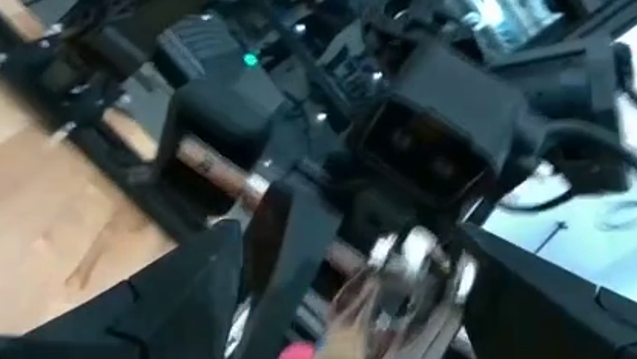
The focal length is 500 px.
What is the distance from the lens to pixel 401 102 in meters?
0.185

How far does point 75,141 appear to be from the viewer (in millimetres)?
626

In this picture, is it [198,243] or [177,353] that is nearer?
[177,353]

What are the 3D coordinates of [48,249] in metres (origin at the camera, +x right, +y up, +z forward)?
(-0.271, -0.070, 0.488)

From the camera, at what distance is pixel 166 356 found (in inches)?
2.55

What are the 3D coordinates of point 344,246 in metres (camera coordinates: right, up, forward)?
(0.011, -0.029, 0.220)

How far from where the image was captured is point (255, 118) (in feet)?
0.735

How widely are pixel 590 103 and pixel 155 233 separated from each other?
561 mm

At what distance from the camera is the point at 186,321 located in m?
0.071

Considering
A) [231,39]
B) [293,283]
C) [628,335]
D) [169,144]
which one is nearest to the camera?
[628,335]

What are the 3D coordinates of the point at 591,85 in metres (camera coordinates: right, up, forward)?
(0.133, 0.046, 0.244)

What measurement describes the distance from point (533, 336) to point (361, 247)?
147mm

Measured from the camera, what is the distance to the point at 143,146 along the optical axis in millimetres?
767

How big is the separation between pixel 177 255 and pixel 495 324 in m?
0.056

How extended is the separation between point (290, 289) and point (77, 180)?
0.495 meters

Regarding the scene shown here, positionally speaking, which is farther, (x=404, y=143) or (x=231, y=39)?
(x=231, y=39)

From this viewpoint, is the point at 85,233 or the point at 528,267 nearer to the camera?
the point at 528,267

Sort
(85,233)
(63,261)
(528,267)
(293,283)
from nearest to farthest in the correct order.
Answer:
(528,267), (293,283), (63,261), (85,233)

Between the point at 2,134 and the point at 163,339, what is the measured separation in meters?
0.571

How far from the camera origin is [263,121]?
225 millimetres

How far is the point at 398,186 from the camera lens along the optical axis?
0.208 metres

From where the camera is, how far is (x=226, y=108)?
0.219 metres

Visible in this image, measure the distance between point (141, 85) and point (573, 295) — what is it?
0.931 meters
